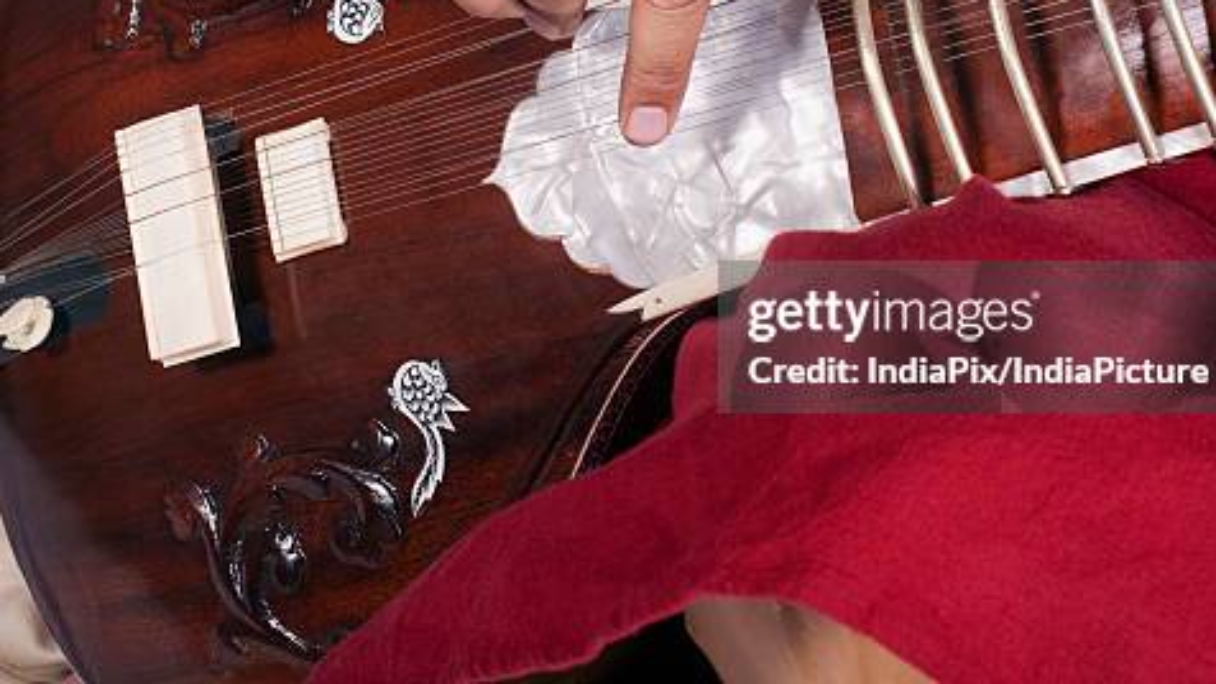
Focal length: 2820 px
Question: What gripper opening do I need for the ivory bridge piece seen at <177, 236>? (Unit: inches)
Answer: 1.4 inches

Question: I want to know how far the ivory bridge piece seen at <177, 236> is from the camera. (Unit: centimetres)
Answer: Estimated at 109.8 centimetres.

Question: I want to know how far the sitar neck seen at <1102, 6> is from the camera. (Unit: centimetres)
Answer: 90.8 centimetres.

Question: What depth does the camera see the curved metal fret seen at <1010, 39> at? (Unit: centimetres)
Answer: Close to 92.4 centimetres.

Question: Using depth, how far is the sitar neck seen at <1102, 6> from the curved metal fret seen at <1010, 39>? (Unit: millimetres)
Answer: Around 33 millimetres, point to point.

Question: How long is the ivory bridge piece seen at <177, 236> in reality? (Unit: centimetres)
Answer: That's around 9.6 centimetres.

